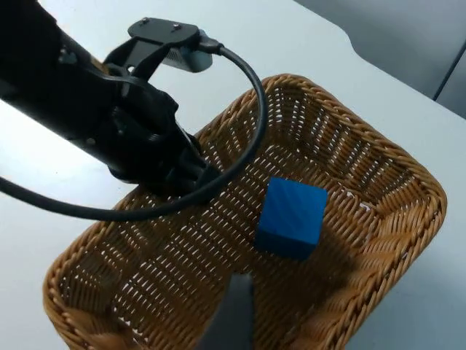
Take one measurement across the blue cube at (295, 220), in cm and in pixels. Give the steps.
Physical size ≈ 5.2 cm
Opposite edges: (261, 212), (320, 227)
Size in pixels = √((320 - 261)² + (227 - 212)²) = 61 px
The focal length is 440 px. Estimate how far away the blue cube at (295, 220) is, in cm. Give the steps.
Distance from the camera = focal length × physical size / size in pixels = 440 × 5.2 / 61 = 37.5 cm
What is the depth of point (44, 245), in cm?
44.9
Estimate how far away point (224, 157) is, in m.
0.424
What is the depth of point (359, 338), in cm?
41.3
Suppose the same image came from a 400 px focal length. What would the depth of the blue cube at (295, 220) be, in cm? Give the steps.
Distance from the camera = focal length × physical size / size in pixels = 400 × 5.2 / 61 = 34.1 cm
